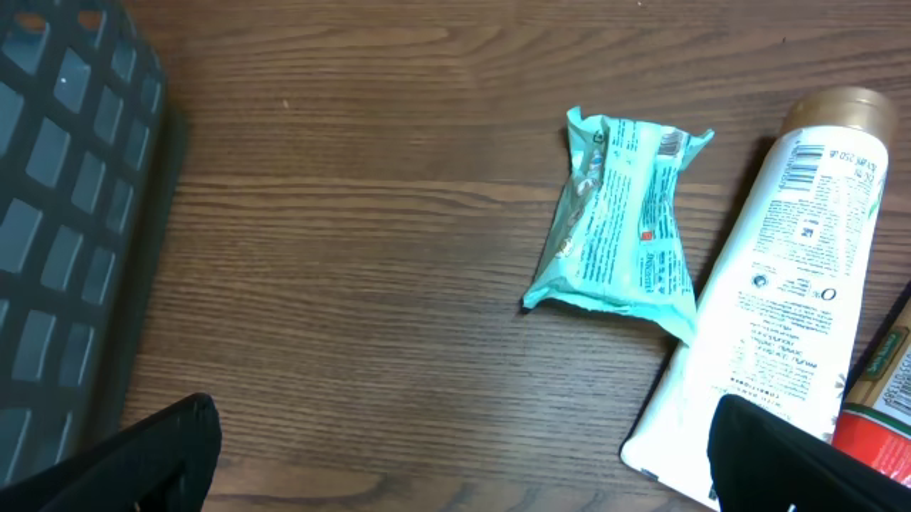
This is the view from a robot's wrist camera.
- Estimate the left/right move needed to align the gripper with the grey plastic basket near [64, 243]. [cm] A rough figure will do.
= 16 left
- Hey, is the white tube within 12 centimeters of your fingertips right now? Write 1 for yes and 0 for no.
= 0
- With 6.4 centimeters more along my pointing direction, would I still be short of the teal packet? Write 1 for yes and 0 for no.
= 1
